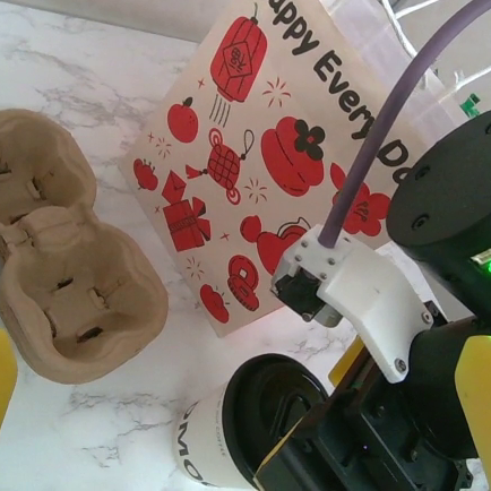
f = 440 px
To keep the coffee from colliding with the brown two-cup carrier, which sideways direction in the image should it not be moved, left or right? left
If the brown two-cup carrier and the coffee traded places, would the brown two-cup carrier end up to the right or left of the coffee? right
